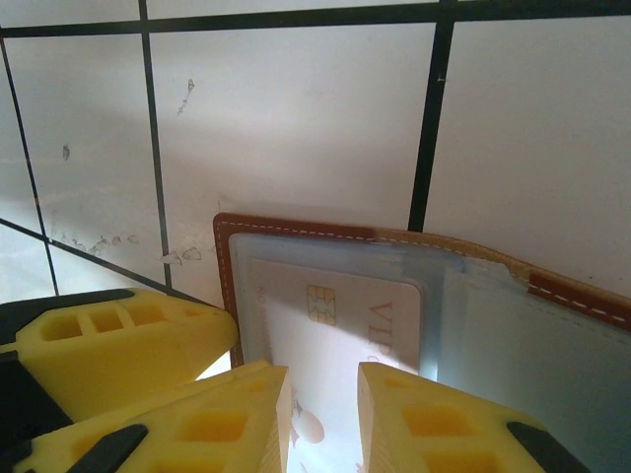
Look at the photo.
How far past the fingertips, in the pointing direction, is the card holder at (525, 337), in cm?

approximately 0.6 cm

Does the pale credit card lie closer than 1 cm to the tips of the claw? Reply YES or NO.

NO

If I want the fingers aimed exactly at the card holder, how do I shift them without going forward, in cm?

right: 4.9 cm, up: 0.9 cm

